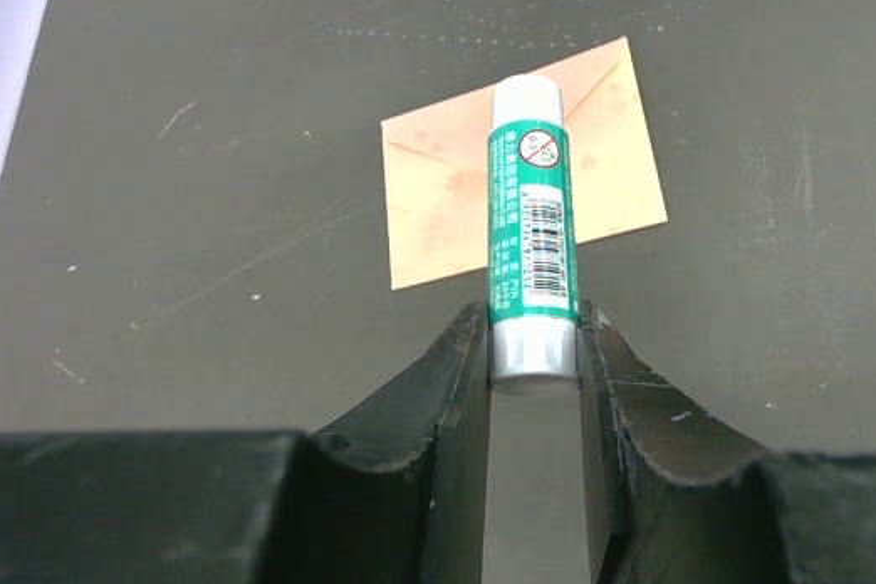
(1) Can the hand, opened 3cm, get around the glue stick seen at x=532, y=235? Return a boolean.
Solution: true
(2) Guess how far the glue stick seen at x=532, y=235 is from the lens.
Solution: 13.6cm
